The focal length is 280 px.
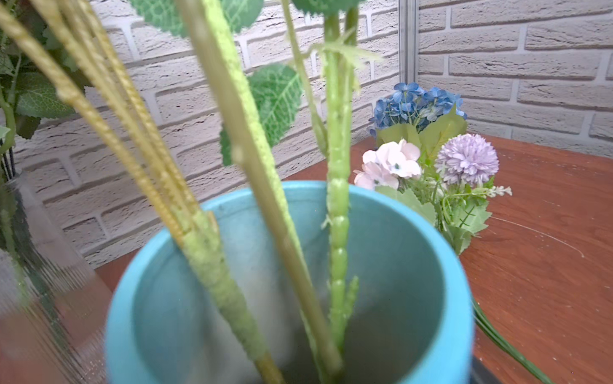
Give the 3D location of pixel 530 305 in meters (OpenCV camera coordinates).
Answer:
(0.219, 0.103, 0.284)

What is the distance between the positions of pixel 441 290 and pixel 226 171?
1.647ft

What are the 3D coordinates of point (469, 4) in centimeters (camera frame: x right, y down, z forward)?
(33.3, -35.9, 56.1)

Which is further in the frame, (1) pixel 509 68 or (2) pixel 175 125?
(1) pixel 509 68

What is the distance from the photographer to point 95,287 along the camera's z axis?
0.892 feet

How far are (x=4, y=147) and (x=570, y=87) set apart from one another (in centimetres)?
75.6

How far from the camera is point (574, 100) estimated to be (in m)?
0.49

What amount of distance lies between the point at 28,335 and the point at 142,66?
33.8 cm

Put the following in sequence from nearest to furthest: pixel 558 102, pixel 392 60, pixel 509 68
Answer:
pixel 558 102 → pixel 509 68 → pixel 392 60

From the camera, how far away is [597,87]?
462 mm

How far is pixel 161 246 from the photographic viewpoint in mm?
76

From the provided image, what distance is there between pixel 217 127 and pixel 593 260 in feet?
1.77

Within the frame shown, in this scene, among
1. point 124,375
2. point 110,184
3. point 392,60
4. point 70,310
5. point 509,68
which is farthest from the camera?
point 392,60

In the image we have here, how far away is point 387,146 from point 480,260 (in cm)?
16.9

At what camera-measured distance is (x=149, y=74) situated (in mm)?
422

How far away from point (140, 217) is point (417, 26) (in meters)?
0.71

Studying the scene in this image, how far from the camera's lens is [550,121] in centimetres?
53.1

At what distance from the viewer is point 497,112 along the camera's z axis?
60.0cm

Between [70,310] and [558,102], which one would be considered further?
[558,102]

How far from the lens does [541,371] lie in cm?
23.9

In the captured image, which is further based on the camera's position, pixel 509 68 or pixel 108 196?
pixel 509 68

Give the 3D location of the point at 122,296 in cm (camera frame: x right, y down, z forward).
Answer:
(-4.1, 2.2, 6.5)

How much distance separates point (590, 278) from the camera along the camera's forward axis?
0.979ft
